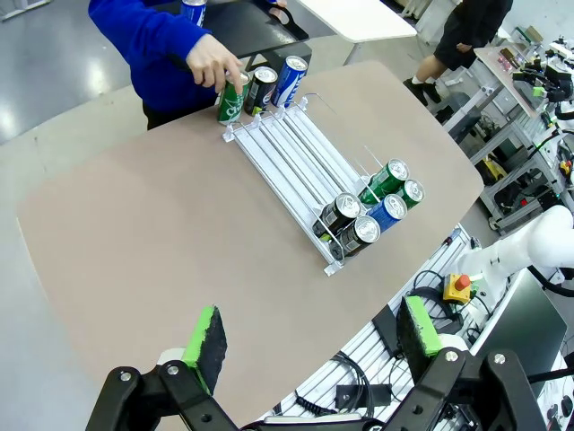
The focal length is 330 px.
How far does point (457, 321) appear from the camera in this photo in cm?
81.1

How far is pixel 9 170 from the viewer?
126.4cm

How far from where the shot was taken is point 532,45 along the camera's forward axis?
2027 millimetres

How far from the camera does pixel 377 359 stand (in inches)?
29.43

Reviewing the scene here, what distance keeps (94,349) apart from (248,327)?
276 millimetres

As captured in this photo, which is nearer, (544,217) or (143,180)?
(143,180)

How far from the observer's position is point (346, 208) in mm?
563

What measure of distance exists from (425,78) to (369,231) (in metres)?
2.35

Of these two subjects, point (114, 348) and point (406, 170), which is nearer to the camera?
point (114, 348)

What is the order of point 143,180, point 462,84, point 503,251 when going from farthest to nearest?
point 462,84 > point 503,251 > point 143,180

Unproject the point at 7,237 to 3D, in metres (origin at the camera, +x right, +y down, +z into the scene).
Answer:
(-1.348, 0.085, 1.147)

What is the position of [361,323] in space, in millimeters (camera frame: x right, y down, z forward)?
(151, 209, 619)

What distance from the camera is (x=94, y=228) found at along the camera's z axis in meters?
0.53

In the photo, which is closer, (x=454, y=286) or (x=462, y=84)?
(x=454, y=286)

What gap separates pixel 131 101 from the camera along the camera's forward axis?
1683mm

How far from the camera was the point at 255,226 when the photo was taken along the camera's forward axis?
0.63 meters

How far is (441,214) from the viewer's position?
2.694 feet

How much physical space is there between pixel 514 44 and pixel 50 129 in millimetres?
3576

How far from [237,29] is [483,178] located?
2.24 meters

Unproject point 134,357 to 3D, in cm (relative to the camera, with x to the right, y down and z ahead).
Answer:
(-25.2, 22.9, 46.6)

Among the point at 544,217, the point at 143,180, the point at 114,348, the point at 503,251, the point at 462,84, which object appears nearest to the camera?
the point at 114,348

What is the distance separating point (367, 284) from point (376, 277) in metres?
0.03

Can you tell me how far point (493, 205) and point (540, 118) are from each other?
799 millimetres
